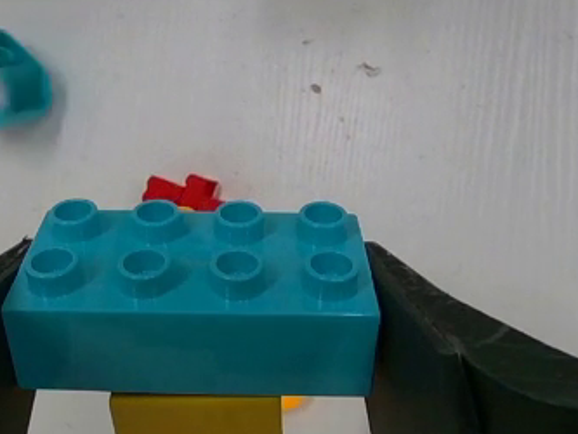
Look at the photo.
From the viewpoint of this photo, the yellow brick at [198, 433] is 13cm away.
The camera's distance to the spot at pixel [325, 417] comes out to 33cm.
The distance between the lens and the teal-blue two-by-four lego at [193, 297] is 12cm.
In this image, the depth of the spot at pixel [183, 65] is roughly 36cm.
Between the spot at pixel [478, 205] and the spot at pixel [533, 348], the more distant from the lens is the spot at pixel [478, 205].
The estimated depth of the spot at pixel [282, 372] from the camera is 12cm.
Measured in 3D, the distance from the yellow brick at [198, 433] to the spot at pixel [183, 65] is 26cm.
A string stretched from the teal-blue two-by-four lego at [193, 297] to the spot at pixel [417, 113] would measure 23cm.
